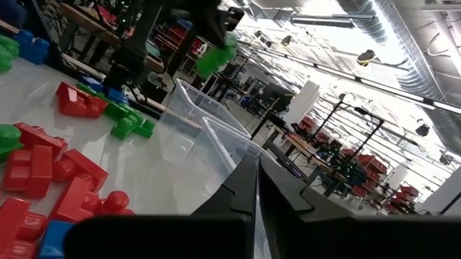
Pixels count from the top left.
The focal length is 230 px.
The gripper lines up with the green block @ 10,133 by moving to the left.
Increasing the gripper's distance from the red block @ 74,165 requires a lateral move to the right.
